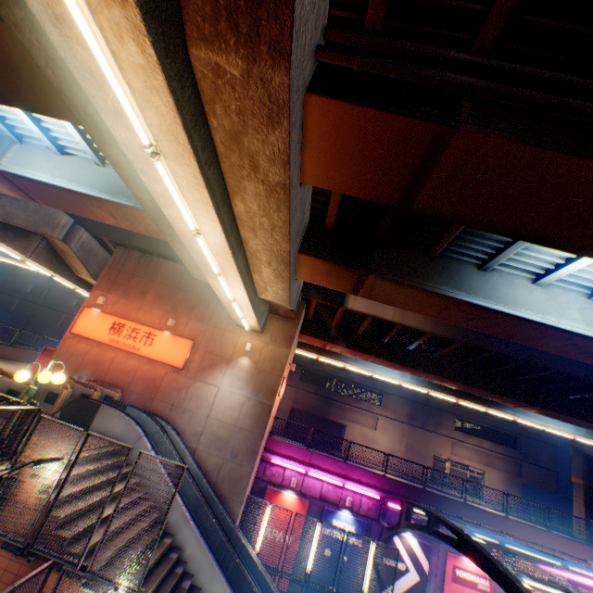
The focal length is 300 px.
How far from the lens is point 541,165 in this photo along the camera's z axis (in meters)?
4.78

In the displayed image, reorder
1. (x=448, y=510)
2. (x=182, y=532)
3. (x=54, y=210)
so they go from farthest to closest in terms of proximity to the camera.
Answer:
(x=448, y=510) → (x=54, y=210) → (x=182, y=532)

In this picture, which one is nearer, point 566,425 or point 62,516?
point 62,516

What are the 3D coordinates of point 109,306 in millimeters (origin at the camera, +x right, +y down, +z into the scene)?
(-10783, 562, 17125)

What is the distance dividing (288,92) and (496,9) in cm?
327

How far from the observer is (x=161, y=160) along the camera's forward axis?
519 cm

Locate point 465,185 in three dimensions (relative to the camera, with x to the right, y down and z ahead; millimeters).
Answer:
(3170, -2076, 5559)

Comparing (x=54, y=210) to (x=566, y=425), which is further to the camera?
(x=566, y=425)

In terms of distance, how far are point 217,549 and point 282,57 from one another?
592 inches

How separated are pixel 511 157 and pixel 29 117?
44.7 ft

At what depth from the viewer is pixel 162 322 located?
1684cm

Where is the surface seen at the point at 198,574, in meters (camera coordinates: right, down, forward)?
(-3.13, 8.90, 9.51)

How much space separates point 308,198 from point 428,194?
360 centimetres

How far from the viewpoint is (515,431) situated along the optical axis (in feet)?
126

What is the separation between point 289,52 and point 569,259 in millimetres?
9521

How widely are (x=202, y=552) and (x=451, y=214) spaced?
1244 centimetres

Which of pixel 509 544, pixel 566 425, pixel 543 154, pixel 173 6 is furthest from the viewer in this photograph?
pixel 566 425

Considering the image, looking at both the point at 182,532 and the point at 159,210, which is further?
the point at 182,532

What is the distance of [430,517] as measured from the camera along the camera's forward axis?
38.8 feet

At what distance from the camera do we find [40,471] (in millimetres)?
7145

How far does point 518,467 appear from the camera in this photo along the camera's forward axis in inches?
1462

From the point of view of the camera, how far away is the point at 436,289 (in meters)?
9.59

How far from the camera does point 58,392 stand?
11.4 metres
